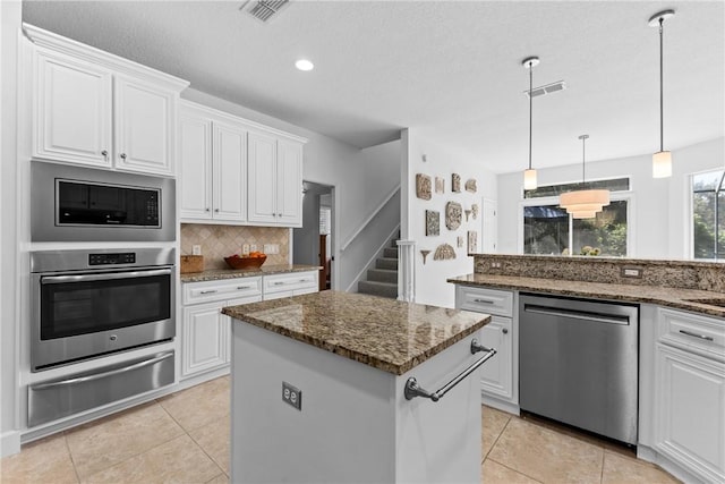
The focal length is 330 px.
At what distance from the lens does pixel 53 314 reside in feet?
6.58

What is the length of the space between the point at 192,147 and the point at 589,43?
3.35 metres

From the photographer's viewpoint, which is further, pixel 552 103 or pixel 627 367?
pixel 552 103

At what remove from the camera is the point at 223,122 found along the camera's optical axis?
123 inches

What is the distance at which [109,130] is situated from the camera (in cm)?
223

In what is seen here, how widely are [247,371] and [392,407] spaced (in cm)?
76

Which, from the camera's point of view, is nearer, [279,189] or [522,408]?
[522,408]

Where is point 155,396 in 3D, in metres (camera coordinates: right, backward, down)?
(-1.58, -2.53, 1.18)

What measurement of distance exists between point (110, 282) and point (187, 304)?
22.4 inches

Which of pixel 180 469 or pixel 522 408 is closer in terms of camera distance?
pixel 180 469

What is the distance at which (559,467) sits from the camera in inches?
71.8

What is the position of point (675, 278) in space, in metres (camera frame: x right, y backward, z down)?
(2.12, -2.23, 0.25)

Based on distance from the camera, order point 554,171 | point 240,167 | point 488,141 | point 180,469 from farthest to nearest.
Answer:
point 554,171 → point 488,141 → point 240,167 → point 180,469

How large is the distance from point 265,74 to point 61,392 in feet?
9.27

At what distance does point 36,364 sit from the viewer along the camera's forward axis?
6.39ft

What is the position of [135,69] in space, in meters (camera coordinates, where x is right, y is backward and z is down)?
(-1.60, -2.32, -1.21)

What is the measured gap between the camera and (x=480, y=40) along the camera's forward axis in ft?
8.21

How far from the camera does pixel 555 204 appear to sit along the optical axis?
7.26 meters

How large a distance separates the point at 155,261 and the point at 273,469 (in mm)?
1828

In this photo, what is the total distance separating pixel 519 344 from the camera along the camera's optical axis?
232 centimetres

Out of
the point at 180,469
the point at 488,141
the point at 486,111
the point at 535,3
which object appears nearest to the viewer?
the point at 180,469

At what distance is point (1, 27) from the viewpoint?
183cm

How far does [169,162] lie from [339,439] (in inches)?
93.7
